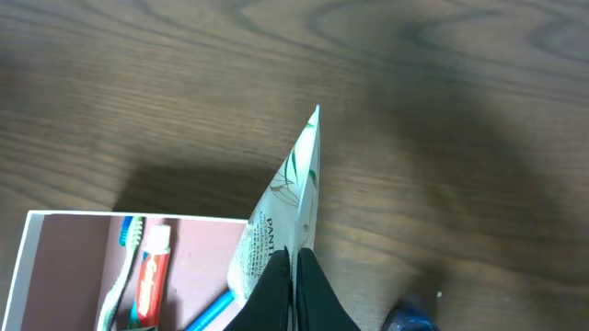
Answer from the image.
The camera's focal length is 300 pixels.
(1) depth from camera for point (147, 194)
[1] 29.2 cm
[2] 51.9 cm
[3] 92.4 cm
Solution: 1
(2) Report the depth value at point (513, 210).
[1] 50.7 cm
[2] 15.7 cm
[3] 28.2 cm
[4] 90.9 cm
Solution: 3
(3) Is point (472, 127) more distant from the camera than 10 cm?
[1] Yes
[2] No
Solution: 1
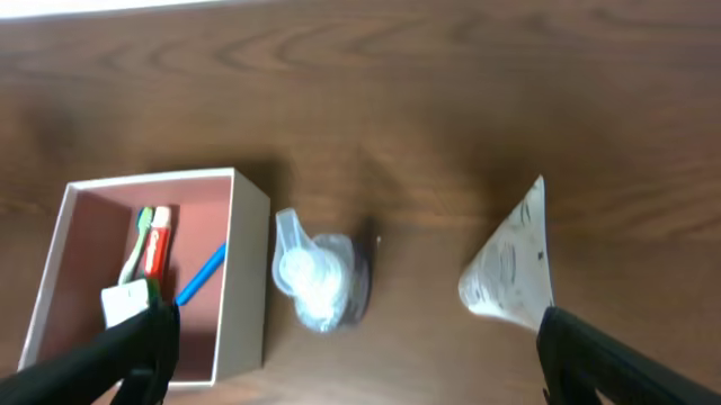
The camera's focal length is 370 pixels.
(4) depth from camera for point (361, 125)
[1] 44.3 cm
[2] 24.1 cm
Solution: 1
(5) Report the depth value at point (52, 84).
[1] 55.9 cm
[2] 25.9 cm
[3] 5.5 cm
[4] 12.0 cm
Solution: 1
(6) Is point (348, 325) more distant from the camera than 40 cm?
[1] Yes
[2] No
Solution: 2
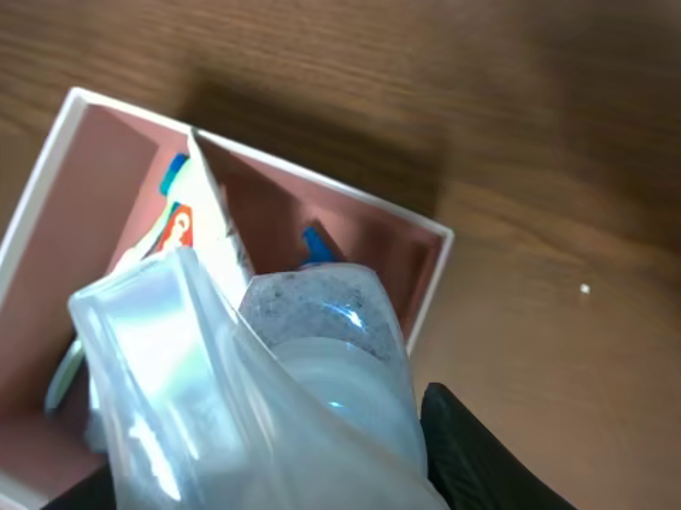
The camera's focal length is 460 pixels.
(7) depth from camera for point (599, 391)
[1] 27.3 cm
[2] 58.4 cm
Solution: 1
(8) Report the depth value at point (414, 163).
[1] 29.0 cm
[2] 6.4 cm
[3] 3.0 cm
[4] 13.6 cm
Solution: 1
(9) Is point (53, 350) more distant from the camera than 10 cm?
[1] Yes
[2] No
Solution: 1
